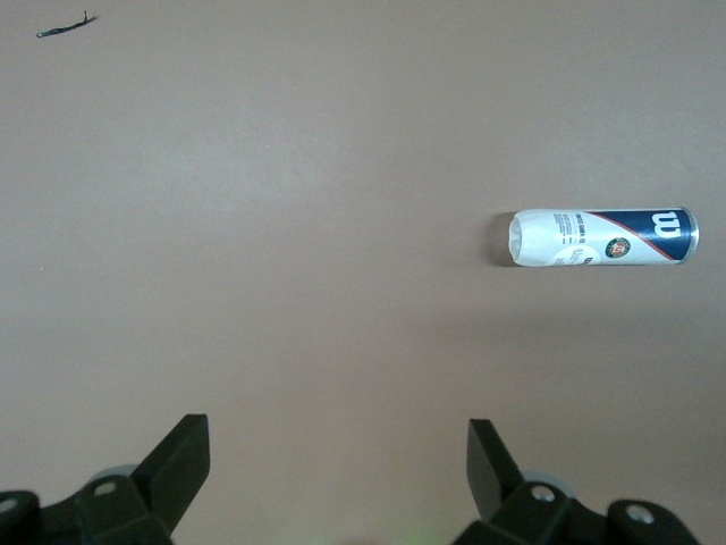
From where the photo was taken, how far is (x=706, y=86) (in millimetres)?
580

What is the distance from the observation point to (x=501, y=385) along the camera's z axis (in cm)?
65.3

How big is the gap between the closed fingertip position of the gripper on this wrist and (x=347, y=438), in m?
0.54

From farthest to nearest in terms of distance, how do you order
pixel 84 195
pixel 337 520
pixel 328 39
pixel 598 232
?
pixel 337 520
pixel 84 195
pixel 328 39
pixel 598 232

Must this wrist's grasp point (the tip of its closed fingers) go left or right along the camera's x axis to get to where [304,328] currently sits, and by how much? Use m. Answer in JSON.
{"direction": "left", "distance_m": 0.081}

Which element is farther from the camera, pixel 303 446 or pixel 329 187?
pixel 303 446

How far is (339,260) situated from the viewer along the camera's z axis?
0.63 m

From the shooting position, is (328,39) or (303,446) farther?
(303,446)

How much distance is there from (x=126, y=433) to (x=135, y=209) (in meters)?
0.35

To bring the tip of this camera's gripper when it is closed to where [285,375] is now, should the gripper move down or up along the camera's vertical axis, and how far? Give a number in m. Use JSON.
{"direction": "down", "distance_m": 0.085}

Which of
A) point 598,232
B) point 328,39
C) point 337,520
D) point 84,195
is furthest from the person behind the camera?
point 337,520

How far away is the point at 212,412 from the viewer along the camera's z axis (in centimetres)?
67.5

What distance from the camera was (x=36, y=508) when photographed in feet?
0.33

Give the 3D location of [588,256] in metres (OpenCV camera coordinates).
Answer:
(0.279, -0.027, 0.552)

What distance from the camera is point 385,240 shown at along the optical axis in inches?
24.62

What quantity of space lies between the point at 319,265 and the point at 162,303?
0.795ft

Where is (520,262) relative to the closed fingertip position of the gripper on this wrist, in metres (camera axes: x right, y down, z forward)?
(0.211, -0.081, 0.410)

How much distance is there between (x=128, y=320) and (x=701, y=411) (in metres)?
0.87

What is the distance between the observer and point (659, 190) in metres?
0.60

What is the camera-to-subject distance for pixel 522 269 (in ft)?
2.05

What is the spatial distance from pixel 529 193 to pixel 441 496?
478 millimetres

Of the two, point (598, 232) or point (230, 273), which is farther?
point (230, 273)

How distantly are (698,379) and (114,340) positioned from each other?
0.87 metres

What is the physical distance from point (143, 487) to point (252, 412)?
1.942 ft

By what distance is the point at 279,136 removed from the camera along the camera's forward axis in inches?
23.95

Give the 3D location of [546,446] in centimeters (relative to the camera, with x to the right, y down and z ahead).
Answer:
(27.4, 25.8, 66.5)

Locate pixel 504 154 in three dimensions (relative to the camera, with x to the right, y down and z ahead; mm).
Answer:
(189, -168, 602)
